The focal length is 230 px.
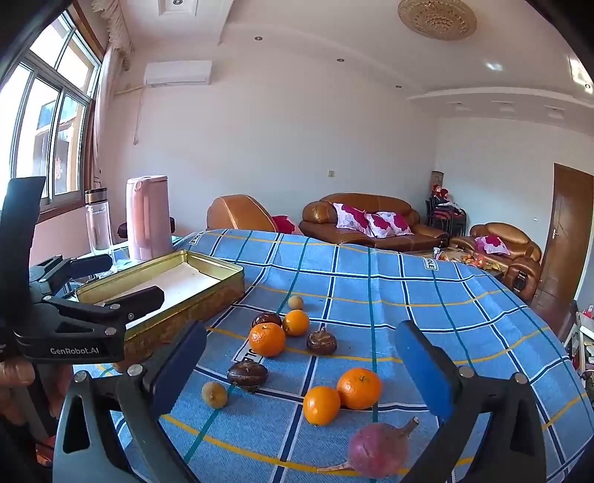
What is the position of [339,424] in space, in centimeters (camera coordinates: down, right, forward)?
(16.4, 3.9, 17.6)

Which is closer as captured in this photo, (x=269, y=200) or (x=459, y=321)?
(x=459, y=321)

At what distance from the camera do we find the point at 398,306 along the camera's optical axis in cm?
39.6

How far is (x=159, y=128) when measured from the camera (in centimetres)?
190.2

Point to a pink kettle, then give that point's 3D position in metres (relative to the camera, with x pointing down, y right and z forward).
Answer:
(147, 217), at (-0.093, -0.374, 0.464)

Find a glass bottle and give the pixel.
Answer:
(97, 223)

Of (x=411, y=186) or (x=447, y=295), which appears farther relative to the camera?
(x=411, y=186)

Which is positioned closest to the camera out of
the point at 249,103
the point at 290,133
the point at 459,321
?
the point at 459,321

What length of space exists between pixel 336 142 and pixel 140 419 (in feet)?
10.835

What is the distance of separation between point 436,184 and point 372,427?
184.23 inches

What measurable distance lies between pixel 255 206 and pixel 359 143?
229.8 cm

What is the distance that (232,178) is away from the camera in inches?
97.39

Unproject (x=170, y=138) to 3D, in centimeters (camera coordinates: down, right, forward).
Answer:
(-131.6, -143.9, 200.1)

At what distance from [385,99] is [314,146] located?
1.708 metres

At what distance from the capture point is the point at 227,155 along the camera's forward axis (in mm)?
2364

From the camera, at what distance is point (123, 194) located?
1953 millimetres

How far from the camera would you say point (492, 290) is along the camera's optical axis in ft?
1.143

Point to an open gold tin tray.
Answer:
(223, 271)

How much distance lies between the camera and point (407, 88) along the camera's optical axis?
2753 millimetres

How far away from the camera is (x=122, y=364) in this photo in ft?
0.614
